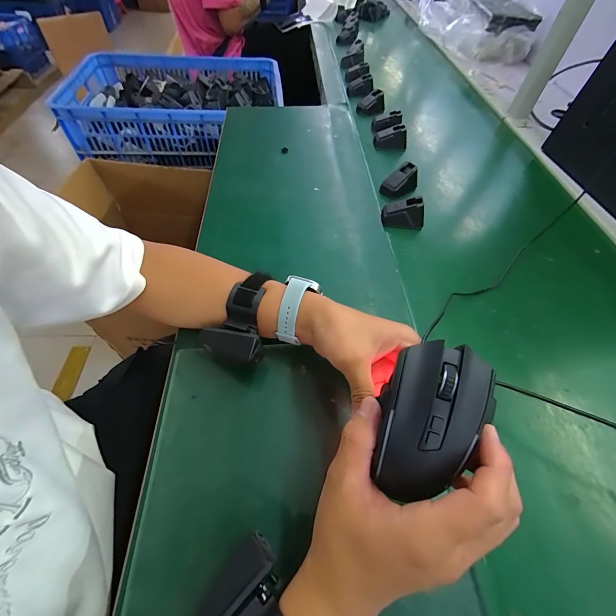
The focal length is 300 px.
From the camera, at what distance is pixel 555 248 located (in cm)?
46.6

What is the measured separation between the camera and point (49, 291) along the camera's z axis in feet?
0.86

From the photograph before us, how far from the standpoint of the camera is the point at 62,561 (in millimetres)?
257

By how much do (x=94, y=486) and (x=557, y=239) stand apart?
2.353 ft

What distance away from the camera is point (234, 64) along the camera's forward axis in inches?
40.28

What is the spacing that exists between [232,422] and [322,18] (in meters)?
1.68

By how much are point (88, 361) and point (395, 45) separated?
1837 millimetres

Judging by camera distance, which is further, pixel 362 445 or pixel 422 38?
pixel 422 38

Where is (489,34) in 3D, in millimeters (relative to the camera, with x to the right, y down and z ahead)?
(579, -874, 970)

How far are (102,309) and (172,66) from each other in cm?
110.4

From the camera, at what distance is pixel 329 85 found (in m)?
0.82

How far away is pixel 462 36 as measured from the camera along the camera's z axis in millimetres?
1018

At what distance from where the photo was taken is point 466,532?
0.523 feet

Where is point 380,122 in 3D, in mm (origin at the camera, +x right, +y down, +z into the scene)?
(164, -422, 690)

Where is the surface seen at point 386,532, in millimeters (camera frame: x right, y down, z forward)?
(45, 128, 174)

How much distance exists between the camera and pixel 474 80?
0.93 meters

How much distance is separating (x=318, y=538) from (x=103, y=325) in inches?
36.34

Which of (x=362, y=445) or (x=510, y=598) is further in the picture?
(x=510, y=598)

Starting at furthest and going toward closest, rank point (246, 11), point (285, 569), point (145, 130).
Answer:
point (246, 11), point (145, 130), point (285, 569)

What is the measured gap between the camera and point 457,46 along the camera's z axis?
1046 mm

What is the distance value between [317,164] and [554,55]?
0.82 metres

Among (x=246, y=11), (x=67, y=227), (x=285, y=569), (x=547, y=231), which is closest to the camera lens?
(x=285, y=569)
